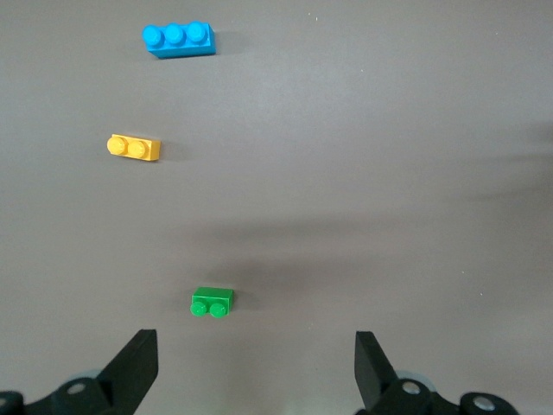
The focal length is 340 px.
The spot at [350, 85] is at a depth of 20.6 inches.
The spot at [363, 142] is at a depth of 21.2 inches.
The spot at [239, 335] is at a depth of 23.9 inches.
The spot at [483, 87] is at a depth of 20.4 inches.
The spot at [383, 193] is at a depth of 21.8 inches.
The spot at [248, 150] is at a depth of 21.5 inches.
